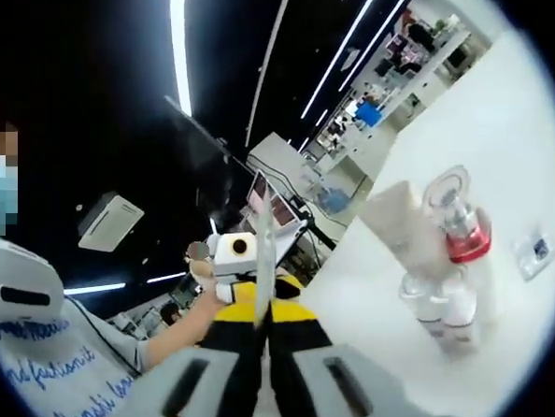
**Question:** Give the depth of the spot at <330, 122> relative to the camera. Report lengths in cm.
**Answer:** 504.0 centimeters from the camera.

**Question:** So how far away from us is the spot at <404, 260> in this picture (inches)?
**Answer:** I'd say 5.3 inches.

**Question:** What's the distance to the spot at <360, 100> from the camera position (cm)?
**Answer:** 460.4 centimeters, roughly.

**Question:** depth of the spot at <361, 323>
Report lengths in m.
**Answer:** 0.265 meters, roughly.

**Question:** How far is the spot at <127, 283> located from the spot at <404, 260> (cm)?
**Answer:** ~539.5 centimeters

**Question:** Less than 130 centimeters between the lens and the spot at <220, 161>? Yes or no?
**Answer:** Yes.

